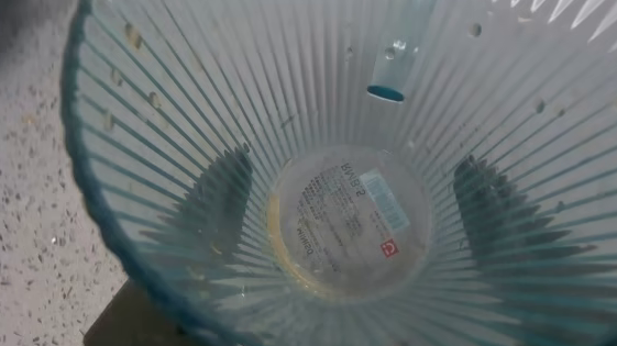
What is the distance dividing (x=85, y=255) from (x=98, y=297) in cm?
2.4

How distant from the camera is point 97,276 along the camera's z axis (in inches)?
7.60

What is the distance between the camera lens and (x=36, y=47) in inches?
9.24

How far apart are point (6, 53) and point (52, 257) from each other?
0.449 ft

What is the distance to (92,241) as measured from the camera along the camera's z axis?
0.651ft

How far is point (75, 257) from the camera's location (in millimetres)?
195

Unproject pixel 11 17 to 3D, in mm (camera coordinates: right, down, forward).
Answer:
(-193, -102, 241)

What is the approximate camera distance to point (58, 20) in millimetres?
242

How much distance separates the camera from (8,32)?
0.777 ft

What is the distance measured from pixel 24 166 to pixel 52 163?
1.5 centimetres

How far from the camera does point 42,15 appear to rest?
24.2 centimetres

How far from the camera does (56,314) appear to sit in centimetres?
18.6

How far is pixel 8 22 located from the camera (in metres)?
0.239

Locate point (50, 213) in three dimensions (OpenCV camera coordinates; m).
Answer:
(-0.144, 0.023, 0.202)

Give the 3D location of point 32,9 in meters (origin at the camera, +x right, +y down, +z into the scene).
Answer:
(-0.182, -0.108, 0.243)

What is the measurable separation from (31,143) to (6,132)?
1.7 centimetres
